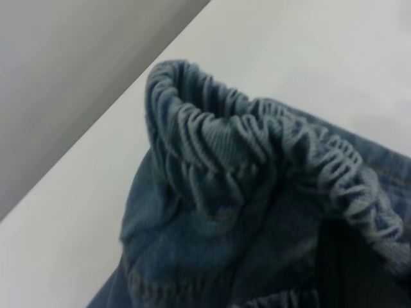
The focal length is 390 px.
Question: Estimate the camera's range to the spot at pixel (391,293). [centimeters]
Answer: The camera is 8.6 cm from the spot at pixel (391,293).

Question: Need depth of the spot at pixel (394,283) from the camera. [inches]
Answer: It's roughly 3.5 in from the lens.

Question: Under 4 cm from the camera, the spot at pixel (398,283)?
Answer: Nope

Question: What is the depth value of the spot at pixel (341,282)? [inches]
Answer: Looks like 3.5 in.

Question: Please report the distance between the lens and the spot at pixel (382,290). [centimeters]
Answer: 8.6 cm, roughly.

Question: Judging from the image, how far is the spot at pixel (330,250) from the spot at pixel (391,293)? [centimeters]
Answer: I get 2.0 cm.

